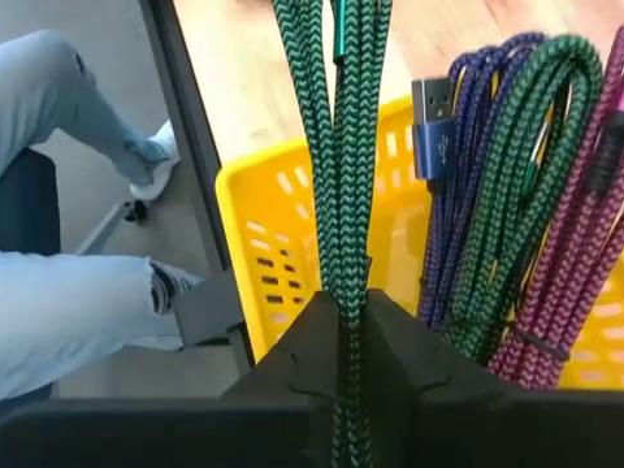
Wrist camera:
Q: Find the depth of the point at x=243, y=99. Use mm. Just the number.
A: 225
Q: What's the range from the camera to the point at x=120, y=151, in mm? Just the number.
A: 947
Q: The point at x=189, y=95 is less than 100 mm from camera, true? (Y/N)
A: N.
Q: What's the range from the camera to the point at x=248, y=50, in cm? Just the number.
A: 23.2
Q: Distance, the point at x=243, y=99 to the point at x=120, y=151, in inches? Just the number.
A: 32.8
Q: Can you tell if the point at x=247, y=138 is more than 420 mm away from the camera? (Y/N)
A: N.
